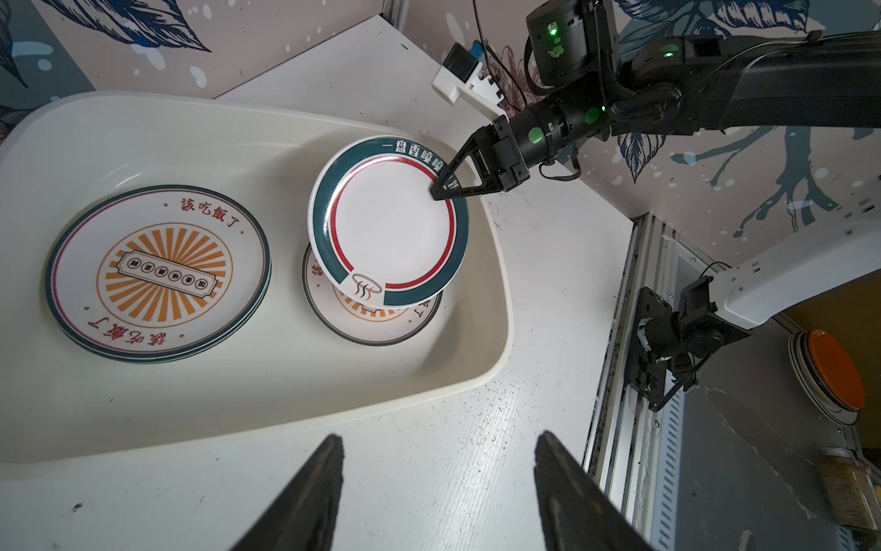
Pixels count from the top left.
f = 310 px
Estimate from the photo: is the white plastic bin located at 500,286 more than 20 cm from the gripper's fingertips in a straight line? yes
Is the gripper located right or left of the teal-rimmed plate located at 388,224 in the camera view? right
